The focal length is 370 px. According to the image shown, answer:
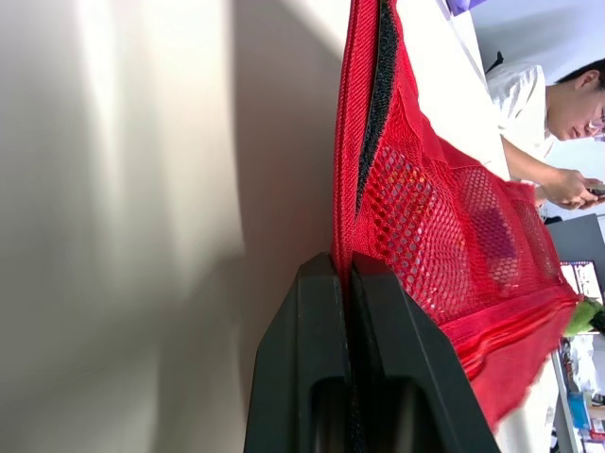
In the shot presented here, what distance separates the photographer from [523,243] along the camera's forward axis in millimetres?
223

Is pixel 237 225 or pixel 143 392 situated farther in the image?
pixel 237 225

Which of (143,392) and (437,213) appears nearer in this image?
(143,392)

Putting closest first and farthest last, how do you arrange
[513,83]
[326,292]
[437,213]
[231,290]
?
[326,292], [231,290], [437,213], [513,83]

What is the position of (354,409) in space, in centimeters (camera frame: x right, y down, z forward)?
(0.9, 3.4, 6.8)

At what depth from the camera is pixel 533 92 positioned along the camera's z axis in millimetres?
940

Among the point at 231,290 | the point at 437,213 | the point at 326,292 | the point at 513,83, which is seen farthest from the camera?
the point at 513,83

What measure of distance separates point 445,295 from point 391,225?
3.7cm

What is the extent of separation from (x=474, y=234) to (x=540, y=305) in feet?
0.208

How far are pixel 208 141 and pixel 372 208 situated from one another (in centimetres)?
5.3

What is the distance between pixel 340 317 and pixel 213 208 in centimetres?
5.0

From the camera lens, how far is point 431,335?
0.216 feet

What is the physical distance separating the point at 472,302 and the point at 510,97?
0.970m

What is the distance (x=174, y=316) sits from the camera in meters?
0.083

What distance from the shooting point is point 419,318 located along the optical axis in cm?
6.9

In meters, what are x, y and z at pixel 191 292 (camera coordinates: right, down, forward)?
(-0.027, 0.015, 0.087)

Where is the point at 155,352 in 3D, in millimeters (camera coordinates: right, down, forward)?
(-31, 26, 78)

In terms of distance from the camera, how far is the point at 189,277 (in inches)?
3.47

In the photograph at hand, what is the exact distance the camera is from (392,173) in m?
0.124

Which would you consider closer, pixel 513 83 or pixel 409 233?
pixel 409 233

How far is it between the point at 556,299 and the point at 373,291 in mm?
219

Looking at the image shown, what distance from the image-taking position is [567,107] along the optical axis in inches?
37.52

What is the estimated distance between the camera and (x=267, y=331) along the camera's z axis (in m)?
0.067
